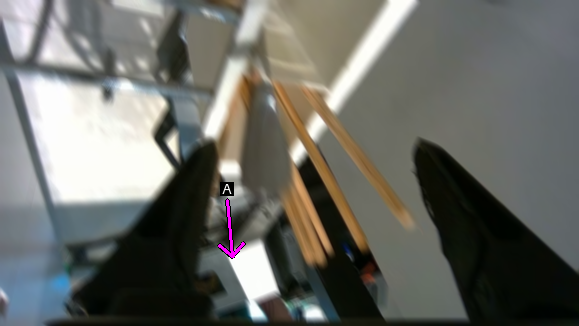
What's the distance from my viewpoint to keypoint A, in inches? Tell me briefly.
Roughly 16.0 inches from the viewpoint.
